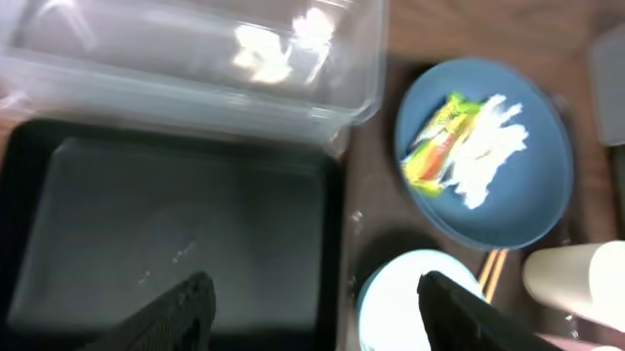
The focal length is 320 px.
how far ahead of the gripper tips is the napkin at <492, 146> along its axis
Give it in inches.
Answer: 9.9 inches
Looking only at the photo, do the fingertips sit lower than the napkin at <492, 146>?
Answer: Yes
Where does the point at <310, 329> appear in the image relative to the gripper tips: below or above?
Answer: Below
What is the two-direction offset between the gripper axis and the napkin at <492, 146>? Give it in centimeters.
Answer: Right 19.2 centimeters / down 4.9 centimeters
